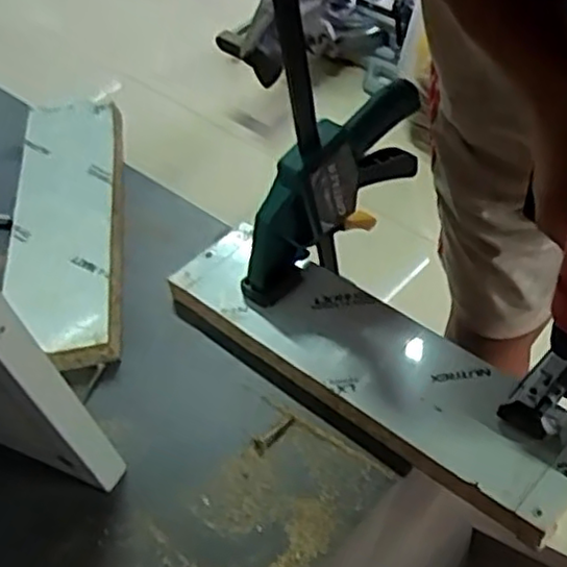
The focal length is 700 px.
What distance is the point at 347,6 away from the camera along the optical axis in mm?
2123

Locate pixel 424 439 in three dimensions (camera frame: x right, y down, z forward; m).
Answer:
(0.080, 0.088, 0.381)

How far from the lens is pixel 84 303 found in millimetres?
489

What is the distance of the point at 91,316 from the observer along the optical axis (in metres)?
0.476

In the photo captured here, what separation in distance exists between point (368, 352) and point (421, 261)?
0.853 m

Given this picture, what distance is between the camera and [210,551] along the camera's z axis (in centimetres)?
37.7

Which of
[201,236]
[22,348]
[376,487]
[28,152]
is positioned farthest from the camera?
[28,152]

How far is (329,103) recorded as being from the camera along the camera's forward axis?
208.3cm

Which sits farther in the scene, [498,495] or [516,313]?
[516,313]

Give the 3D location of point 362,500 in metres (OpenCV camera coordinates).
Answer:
(0.044, 0.122, 0.377)

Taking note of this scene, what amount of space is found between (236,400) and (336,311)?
86mm

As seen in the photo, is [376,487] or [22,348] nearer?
[22,348]

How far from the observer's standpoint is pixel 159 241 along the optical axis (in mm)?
550

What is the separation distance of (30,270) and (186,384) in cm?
14.5

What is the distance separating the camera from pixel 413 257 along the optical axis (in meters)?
1.247

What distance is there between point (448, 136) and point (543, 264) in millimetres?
162

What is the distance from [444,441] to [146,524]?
174mm

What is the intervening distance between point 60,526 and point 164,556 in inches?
2.59

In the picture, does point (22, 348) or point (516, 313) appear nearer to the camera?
point (22, 348)

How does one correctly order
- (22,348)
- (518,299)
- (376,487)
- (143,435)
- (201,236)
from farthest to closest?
(518,299) → (201,236) → (143,435) → (376,487) → (22,348)

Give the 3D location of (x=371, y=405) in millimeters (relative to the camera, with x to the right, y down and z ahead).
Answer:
(52, 73, 404)

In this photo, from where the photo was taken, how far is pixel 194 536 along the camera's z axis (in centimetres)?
38.5

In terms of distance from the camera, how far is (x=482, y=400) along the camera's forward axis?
39.0 cm
